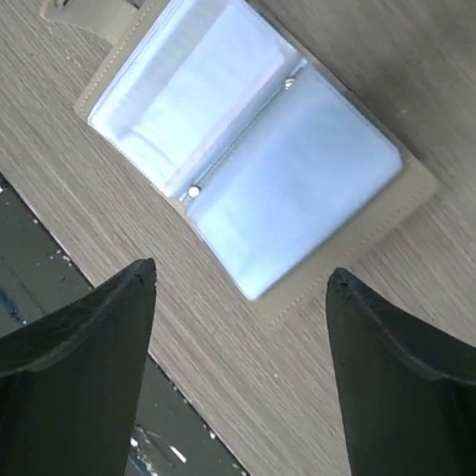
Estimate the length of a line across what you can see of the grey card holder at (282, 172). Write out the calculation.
Physical size ~ 16.4 cm
Opposite edges: (124, 1), (356, 256)
Apparent size = sqrt((356 - 124)**2 + (256 - 1)**2) = 345 px
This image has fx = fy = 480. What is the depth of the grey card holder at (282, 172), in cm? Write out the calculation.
Depth = focal length * physical size / apparent size = 480 * 16.4 / 345 = 22.8 cm
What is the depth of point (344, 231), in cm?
20.9
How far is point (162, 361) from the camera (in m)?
0.285
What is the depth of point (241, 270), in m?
0.227
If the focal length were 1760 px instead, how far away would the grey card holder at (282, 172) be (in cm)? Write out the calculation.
Depth = focal length * physical size / apparent size = 1760 * 16.4 / 345 = 83.7 cm
